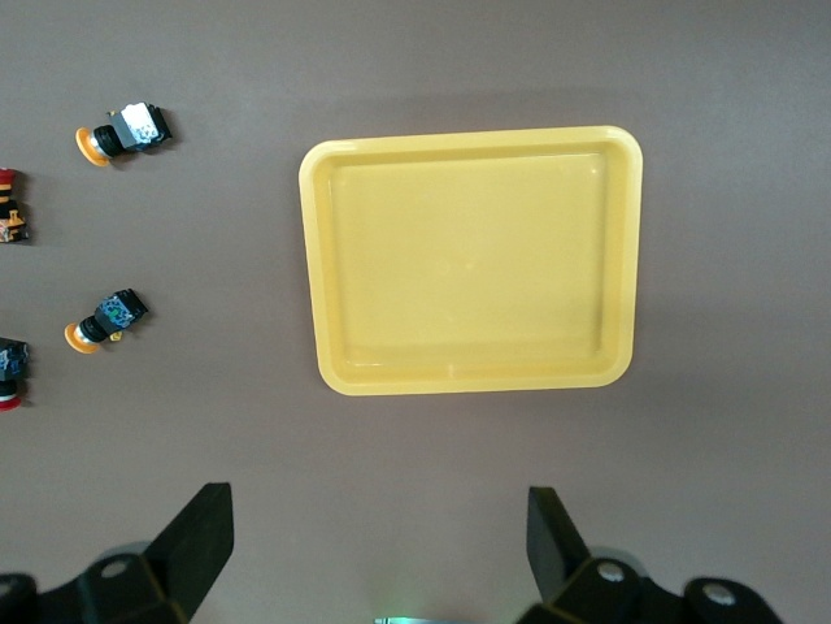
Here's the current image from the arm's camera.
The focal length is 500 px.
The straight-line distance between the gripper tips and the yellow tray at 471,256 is 394 millimetres.
